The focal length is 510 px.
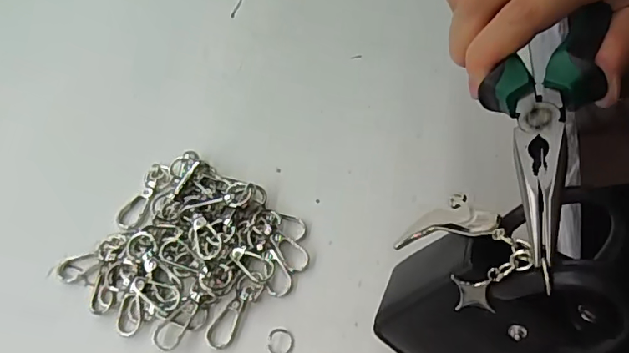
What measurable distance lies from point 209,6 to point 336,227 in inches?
7.93

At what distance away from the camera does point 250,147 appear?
12.73 inches

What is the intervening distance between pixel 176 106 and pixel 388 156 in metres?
0.141

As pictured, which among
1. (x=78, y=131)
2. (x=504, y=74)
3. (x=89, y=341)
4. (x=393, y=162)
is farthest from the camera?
(x=78, y=131)

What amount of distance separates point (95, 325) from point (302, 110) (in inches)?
6.32

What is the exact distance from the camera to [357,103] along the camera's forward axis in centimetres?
33.2

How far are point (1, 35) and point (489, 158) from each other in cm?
34.6

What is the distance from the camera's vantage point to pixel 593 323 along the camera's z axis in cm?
15.5

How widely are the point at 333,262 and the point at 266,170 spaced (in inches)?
2.77

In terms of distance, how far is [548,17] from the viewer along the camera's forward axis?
19.0 cm

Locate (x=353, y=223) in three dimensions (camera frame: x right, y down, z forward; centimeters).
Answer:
(2.3, 2.6, 29.4)

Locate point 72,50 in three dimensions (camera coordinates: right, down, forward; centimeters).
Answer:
(-16.4, -8.8, 37.8)

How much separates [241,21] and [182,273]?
0.188 meters

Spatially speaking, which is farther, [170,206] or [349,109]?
[349,109]

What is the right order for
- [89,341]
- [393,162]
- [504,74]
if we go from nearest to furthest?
[504,74], [89,341], [393,162]

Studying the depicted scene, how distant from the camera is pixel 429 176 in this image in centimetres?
29.8

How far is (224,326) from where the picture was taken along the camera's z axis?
0.890 feet

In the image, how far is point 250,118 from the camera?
0.334 meters

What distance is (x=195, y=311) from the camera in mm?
273

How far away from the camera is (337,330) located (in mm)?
267

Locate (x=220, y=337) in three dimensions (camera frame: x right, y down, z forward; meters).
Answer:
(-0.044, 0.078, 0.269)

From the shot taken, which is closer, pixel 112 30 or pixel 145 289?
pixel 145 289

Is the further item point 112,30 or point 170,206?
point 112,30
